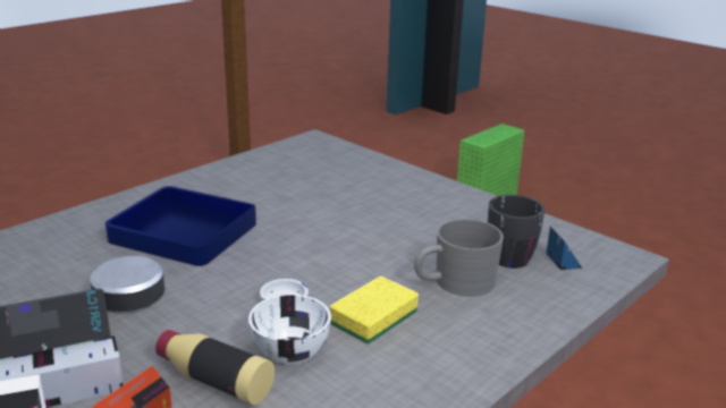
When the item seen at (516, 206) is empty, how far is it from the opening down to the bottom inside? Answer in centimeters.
8
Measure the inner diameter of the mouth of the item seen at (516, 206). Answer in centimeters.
6
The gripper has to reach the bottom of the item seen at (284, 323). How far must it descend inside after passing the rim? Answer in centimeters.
4
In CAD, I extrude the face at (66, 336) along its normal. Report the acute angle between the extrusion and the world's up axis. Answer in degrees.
61
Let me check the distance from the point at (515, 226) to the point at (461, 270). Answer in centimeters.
10
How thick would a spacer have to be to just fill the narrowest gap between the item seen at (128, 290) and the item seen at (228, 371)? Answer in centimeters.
10
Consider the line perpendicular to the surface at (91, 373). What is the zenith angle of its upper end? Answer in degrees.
90
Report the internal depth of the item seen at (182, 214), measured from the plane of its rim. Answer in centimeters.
2
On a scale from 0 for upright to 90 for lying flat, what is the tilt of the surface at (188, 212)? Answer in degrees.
90
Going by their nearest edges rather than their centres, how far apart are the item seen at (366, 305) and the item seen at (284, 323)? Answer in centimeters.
3
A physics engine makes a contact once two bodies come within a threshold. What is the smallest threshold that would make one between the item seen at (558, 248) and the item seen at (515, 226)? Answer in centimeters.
2
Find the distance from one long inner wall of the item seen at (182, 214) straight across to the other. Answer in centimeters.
14
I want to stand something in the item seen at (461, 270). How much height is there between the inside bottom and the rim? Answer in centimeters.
7
